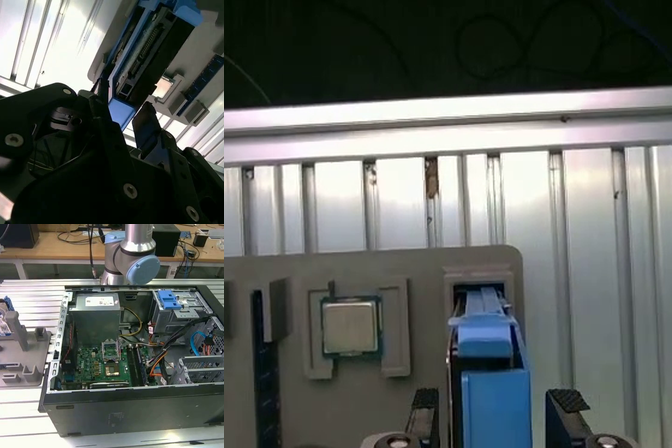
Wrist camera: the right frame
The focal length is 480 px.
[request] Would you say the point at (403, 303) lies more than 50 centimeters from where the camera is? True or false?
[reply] False.
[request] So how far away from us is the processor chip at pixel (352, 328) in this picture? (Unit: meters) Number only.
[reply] 0.284
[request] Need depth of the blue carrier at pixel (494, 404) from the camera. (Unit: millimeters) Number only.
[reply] 142
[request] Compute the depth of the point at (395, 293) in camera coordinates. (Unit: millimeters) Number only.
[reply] 288
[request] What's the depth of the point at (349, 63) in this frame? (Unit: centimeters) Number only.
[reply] 114.8
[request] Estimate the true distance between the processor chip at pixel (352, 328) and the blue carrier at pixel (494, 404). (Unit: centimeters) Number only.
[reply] 15.9
